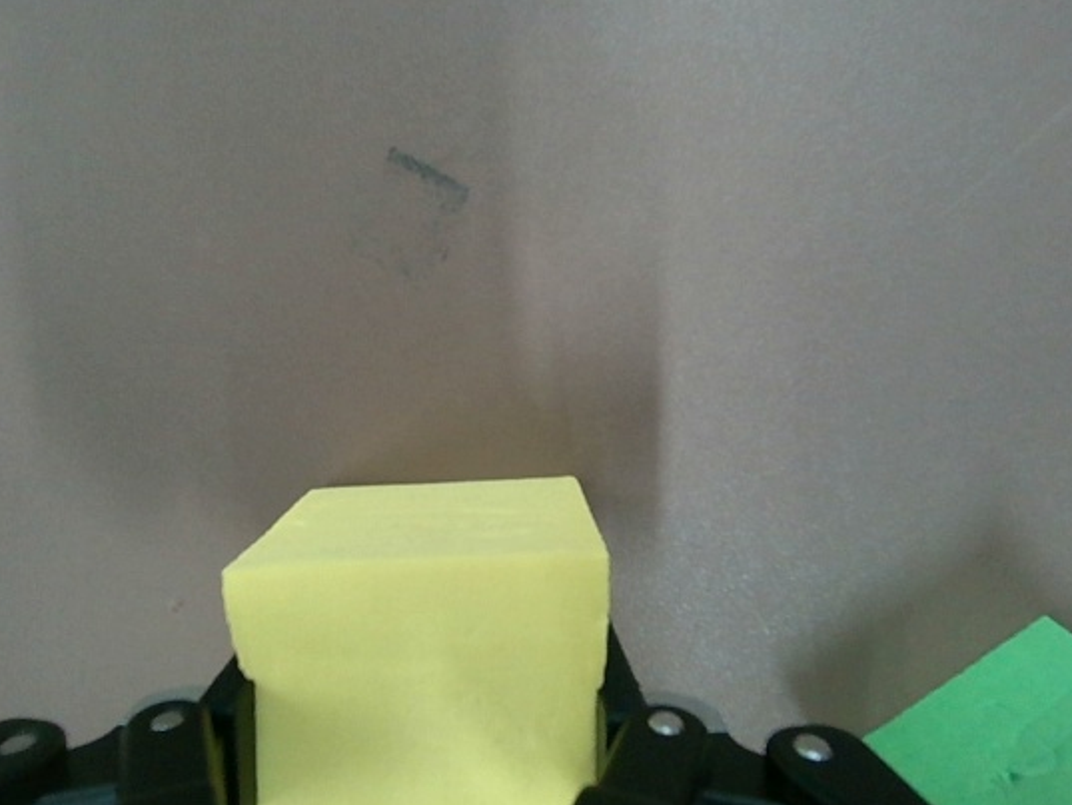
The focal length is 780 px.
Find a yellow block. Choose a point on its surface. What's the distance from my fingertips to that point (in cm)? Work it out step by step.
Where the fingertips would meet: pixel (436, 676), depth ≈ 16.4 cm
Yellow block: pixel (420, 626), depth ≈ 12.0 cm
Forward = object depth - fingertip depth = 12.0 - 16.4 = -4.4 cm
Right of the fingertips ≈ 0.0 cm
Down from the fingertips ≈ -2.5 cm
Straight-line distance = √(forward² + right² + down²) = √((-4.4)² + 0.0² + (-2.5)²) = 5.1 cm
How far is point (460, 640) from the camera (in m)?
0.12
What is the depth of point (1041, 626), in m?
0.17
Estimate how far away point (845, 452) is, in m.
0.17
